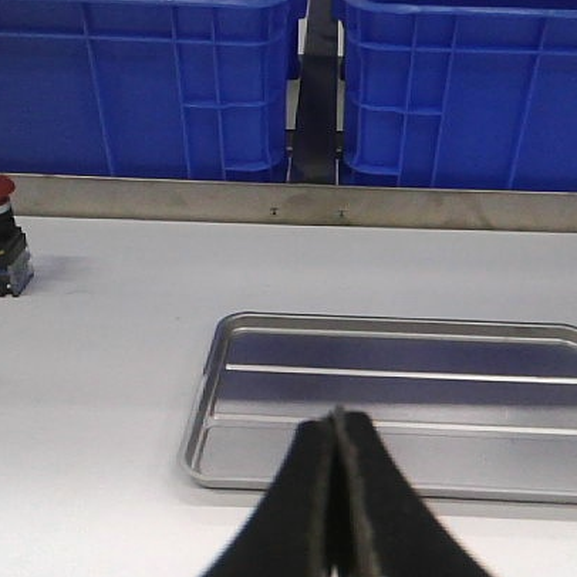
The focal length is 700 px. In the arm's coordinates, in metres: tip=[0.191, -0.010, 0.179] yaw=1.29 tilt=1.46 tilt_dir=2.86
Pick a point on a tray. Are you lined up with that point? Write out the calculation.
Tray: at (495, 411)
Going straight down, the gripper lands: below the image
Gap right in the image ≈ 0.095 m
Gap up in the image ≈ 0.225 m
Image right, in the arm's axes = (cos(yaw), sin(yaw)) = (cos(1.29), sin(1.29)) = (0.277, 0.961)
Image up, in the arm's axes = (-sin(yaw), cos(yaw)) = (-0.961, 0.277)
Move = gap right * image right + gap up * image up = 0.095 * (0.277, 0.961) + 0.225 * (-0.961, 0.277) = (-0.190, 0.154) m
New position = tip + move = (0.191, -0.010) + (-0.190, 0.154) = (0.001, 0.144) m
Distance to move = sqrt((-0.190)^2 + 0.154^2) = 0.245 m
Lined up (within 0.02 m)? 0.245 >= 0.02, so no
